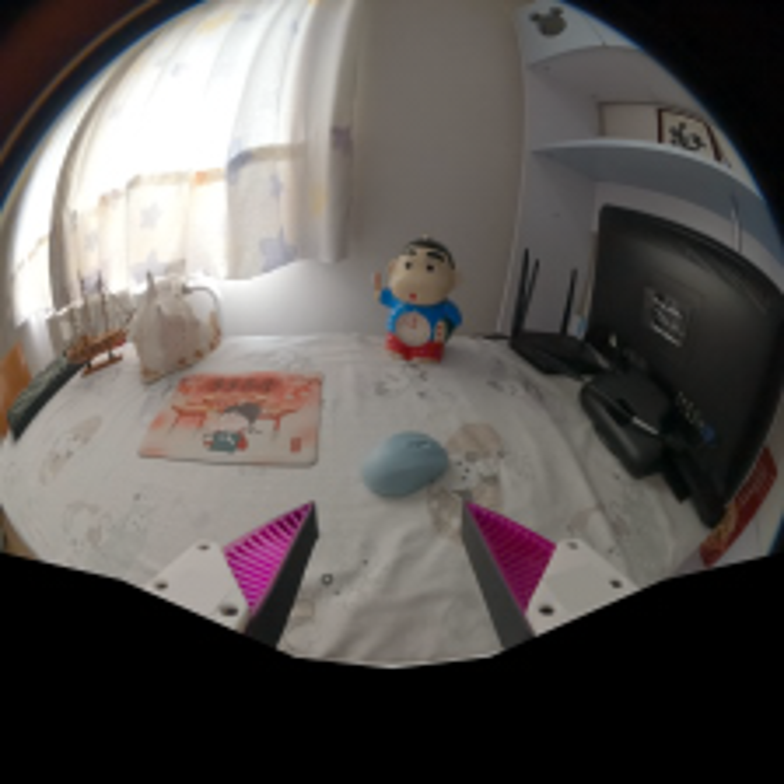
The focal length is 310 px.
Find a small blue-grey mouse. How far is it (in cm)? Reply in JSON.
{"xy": [400, 463], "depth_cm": 31.2}
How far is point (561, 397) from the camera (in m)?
0.50
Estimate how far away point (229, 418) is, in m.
0.38
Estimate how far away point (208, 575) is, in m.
0.07
